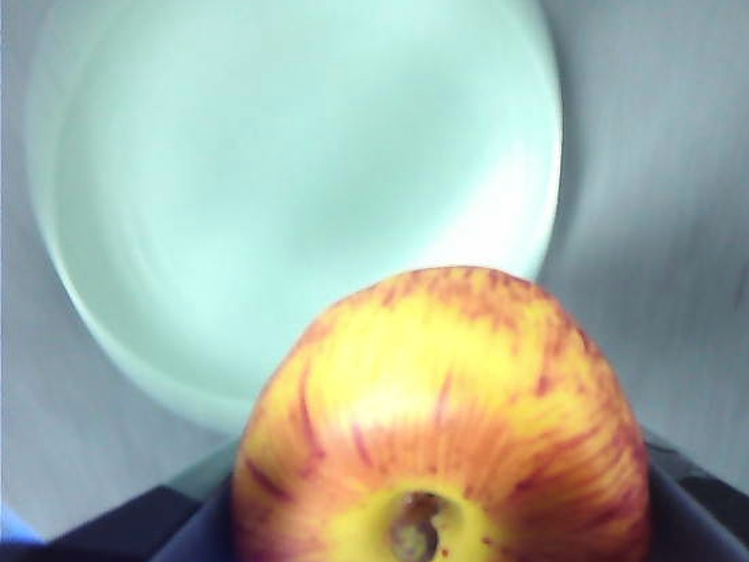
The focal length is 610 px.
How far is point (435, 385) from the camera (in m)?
0.083
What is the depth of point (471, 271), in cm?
10.0
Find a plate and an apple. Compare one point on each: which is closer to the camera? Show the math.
Plate: pixel (246, 155), depth ≈ 25.3 cm
Apple: pixel (442, 436), depth ≈ 8.3 cm
Depths: 8.3 < 25.3
Closer to the camera: apple
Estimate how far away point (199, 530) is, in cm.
9.2
